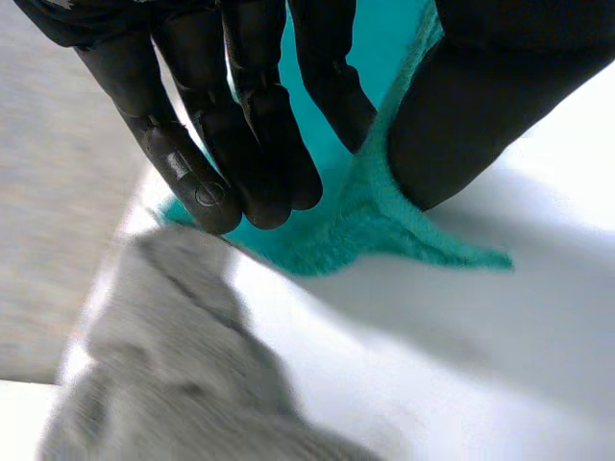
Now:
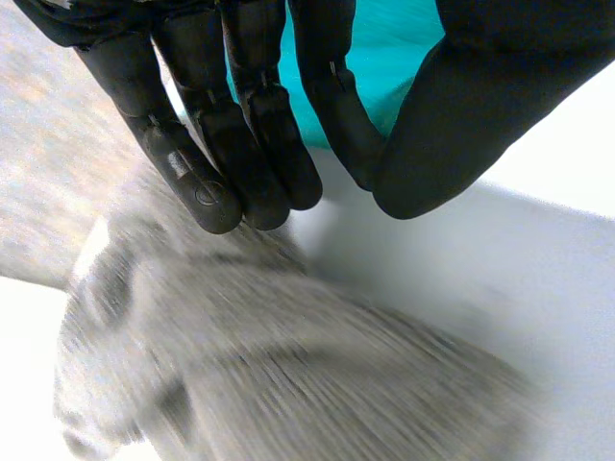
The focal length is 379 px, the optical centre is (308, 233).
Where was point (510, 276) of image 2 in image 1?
[415, 396]
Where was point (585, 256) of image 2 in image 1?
[467, 380]
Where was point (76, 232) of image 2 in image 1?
[64, 325]
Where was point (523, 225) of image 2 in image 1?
[422, 348]
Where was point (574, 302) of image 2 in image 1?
[460, 421]
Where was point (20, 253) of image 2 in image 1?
[8, 352]
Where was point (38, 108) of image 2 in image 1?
[23, 213]
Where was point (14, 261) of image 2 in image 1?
[3, 362]
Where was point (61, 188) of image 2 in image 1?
[48, 284]
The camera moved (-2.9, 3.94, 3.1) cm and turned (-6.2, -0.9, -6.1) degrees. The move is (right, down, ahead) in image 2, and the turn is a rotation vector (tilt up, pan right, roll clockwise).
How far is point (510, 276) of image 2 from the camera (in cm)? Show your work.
Same point in image 1: (415, 396)
Lens distortion: small
Without the rotation = (415, 396) rotated by (6.2, 0.9, 6.1) degrees = (402, 360)
Parallax in x = 402 - 510 = -108 px
Pixels from centre = 402 - 308 = 94 px
Depth = (focal length · move right - pixels from centre · move ahead) / parallax = (379 · (-2.9) - 94 · 3.1) / (-108) = (-1099.1 - 291.4) / (-108) = -1390.5 / (-108) = 12.9 cm
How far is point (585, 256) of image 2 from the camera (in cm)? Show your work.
Same point in image 1: (467, 380)
Lens distortion: small
Without the rotation = (467, 380) rotated by (6.2, 0.9, 6.1) degrees = (454, 351)
Parallax in x = 454 - 585 = -131 px
Pixels from centre = 454 - 308 = 146 px
Depth = (focal length · move right - pixels from centre · move ahead) / parallax = (379 · (-2.9) - 146 · 3.1) / (-131) = (-1099.1 - 452.6) / (-131) = -1551.7 / (-131) = 11.8 cm
